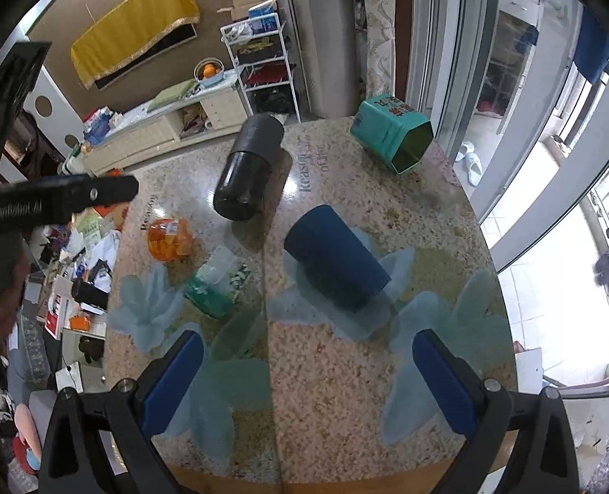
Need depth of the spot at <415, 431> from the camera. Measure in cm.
approx. 21.2 centimeters
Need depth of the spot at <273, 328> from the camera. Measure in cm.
approx. 29.8 centimeters
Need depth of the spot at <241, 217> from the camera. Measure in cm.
approx. 35.4 centimeters
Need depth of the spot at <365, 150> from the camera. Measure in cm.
approx. 40.5 centimeters
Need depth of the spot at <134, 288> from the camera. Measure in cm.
approx. 36.0 centimeters
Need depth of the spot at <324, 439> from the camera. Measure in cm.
approx. 22.7 centimeters
